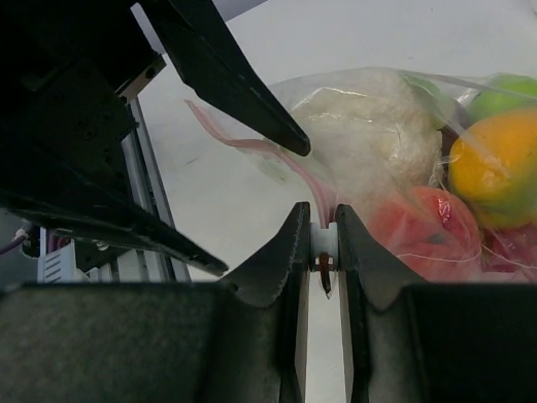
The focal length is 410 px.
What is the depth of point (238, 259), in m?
0.387
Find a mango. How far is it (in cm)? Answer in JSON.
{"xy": [508, 161], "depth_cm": 24.3}
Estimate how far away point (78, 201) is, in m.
0.128
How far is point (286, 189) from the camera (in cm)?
42.7
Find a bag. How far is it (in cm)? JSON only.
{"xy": [493, 178], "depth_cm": 24.1}
